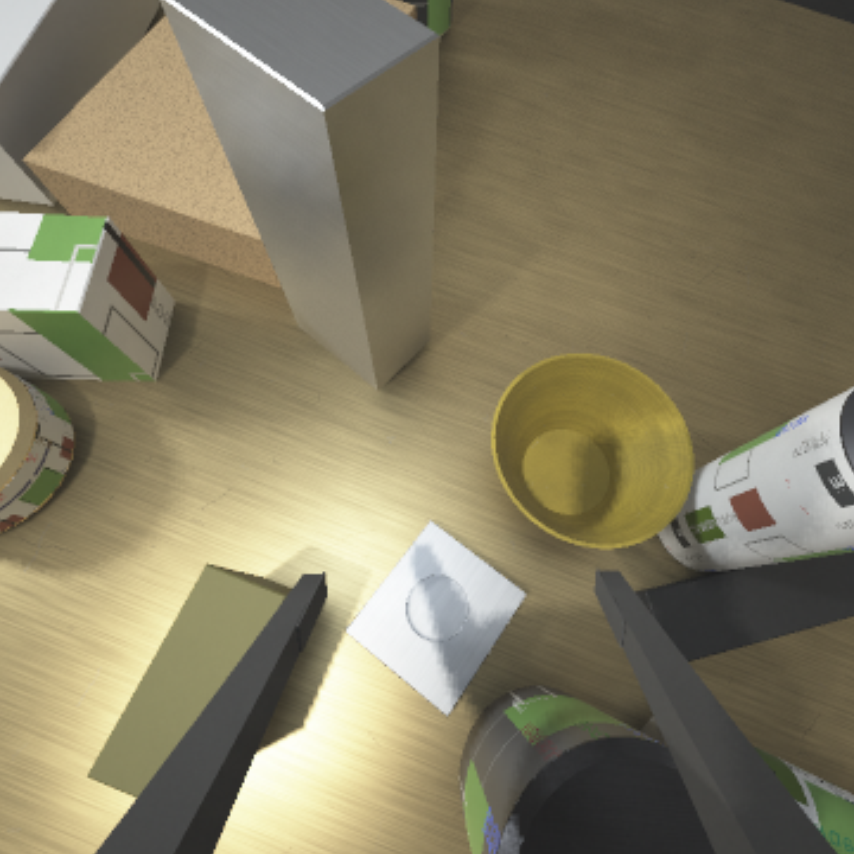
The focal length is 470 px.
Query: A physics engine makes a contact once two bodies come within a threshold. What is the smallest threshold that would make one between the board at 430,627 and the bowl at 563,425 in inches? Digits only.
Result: 1.4
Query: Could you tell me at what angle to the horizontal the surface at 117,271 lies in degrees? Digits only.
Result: 90
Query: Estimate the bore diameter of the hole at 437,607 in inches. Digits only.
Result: 1.2
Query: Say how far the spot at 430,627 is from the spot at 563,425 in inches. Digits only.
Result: 5.2
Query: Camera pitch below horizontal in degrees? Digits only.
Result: 68
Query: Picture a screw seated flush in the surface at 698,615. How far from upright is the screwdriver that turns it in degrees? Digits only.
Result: 0
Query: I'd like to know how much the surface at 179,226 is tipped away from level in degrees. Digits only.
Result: 90
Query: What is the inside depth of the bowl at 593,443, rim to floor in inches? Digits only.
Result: 1.8
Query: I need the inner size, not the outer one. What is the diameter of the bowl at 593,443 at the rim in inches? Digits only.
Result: 3.8
